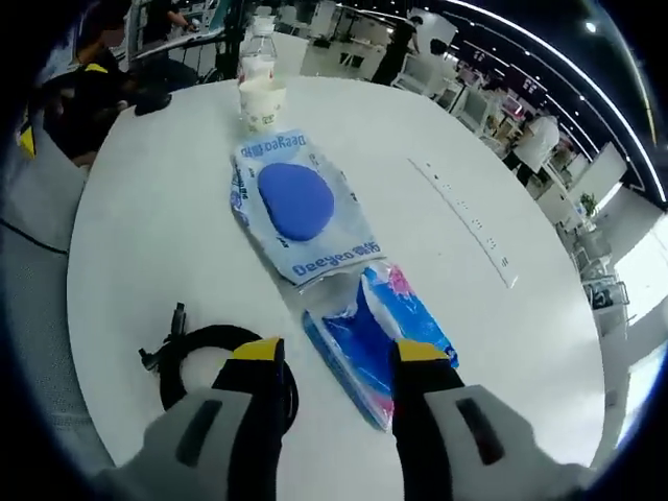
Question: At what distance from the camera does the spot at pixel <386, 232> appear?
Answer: Looks like 25.4cm.

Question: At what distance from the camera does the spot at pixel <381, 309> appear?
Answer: 15.3cm, roughly.

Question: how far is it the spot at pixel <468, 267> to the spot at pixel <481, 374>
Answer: 14.4cm

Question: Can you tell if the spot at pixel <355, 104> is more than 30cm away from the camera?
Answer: yes

